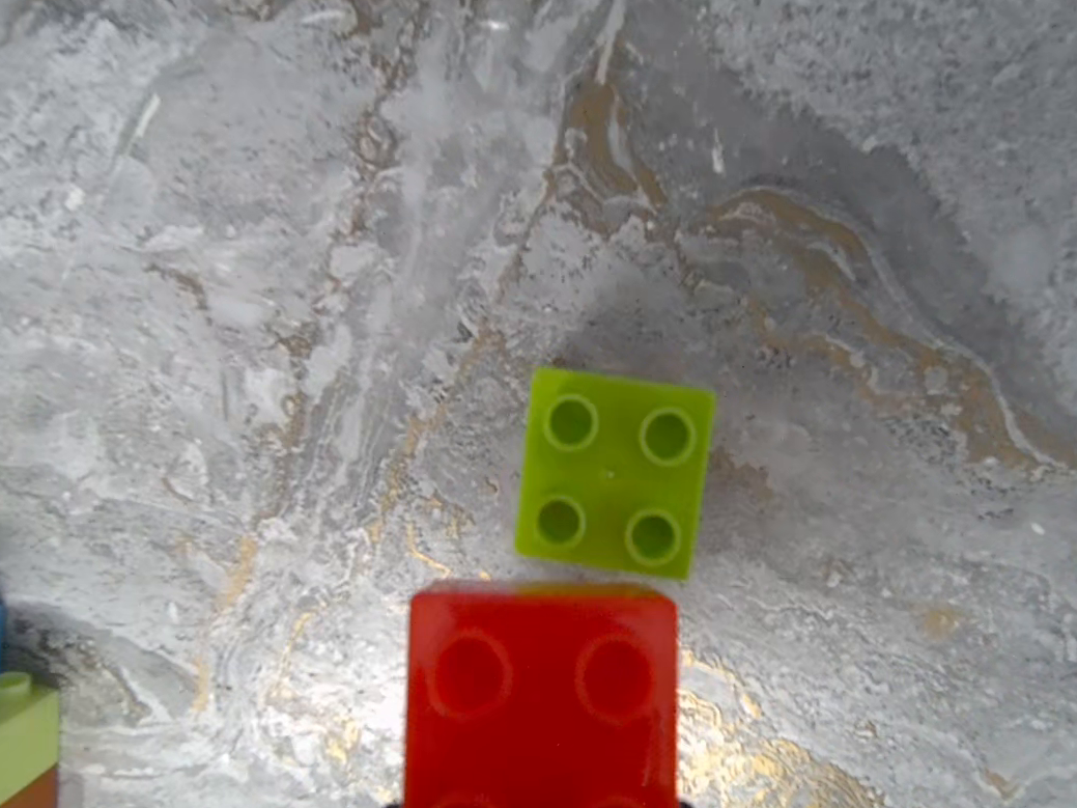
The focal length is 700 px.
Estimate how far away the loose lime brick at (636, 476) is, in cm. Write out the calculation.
Actual size ~ 3.1 cm
Opposite edges: (524, 460), (704, 487)
Size in pixels = sqrt((704 - 524)**2 + (487 - 460)**2) = 182 px
Depth = focal length * actual size / size in pixels = 700 * 3.1 / 182 = 11.9 cm
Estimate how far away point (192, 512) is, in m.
0.169
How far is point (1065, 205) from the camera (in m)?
0.144
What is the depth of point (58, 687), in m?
0.178
